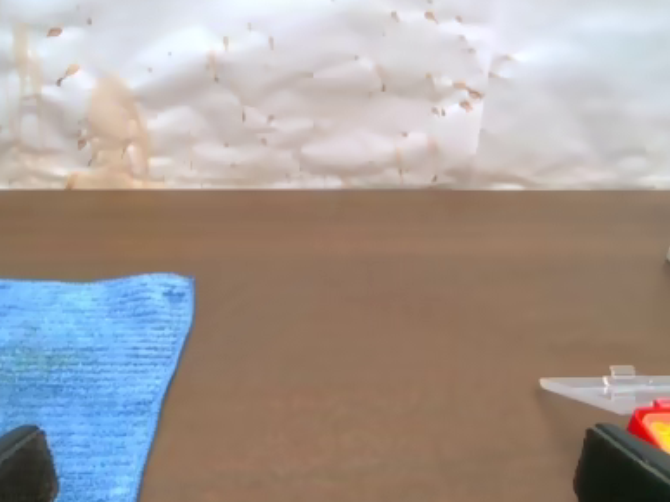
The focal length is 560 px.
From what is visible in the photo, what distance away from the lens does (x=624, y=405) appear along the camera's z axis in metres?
0.37

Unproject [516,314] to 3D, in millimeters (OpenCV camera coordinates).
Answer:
(143, 50, 452)

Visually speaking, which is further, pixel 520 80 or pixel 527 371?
pixel 520 80

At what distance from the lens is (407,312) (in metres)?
0.44

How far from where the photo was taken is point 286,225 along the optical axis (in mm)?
561

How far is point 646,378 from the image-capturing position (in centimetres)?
39.2

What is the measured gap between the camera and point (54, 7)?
52.8 centimetres

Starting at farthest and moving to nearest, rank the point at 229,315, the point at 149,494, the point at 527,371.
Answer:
the point at 229,315
the point at 527,371
the point at 149,494

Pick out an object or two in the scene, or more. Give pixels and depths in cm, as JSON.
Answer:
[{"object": "wall", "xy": [281, 61], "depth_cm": 58.2}]

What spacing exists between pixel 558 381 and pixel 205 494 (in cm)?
24.1

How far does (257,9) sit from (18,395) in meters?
0.42

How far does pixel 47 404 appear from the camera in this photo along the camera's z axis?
0.33 m

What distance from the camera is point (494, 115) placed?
0.64 metres

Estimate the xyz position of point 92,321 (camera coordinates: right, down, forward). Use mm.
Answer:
(-177, 51, 398)

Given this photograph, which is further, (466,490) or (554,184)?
(554,184)

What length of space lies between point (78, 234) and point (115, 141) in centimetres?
13.0

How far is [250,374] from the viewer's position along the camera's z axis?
36.9cm

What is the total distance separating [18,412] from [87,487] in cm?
7.4
